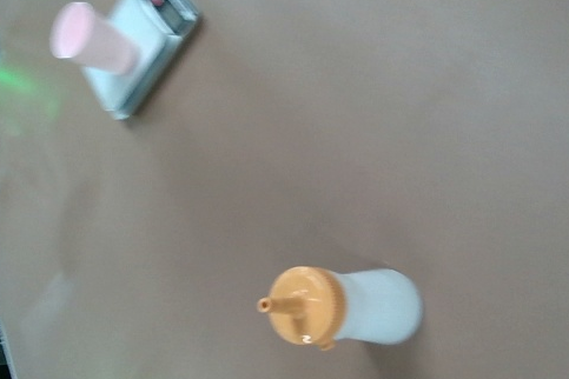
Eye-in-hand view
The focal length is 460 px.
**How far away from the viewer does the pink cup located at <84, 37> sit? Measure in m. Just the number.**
0.585

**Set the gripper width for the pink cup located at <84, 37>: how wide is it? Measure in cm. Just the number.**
6.8

